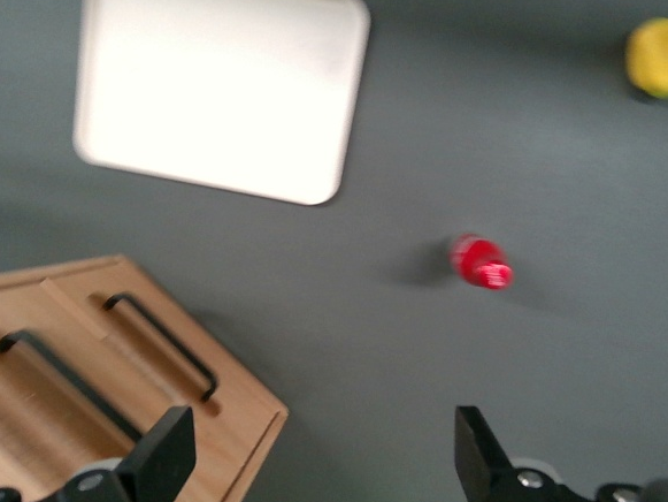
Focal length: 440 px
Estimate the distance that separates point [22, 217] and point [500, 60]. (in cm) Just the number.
71.5
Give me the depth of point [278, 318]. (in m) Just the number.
0.641
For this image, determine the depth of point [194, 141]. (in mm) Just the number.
623
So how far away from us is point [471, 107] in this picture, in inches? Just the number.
22.5
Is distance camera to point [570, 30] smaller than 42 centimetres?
No
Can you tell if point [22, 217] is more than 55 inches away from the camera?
No
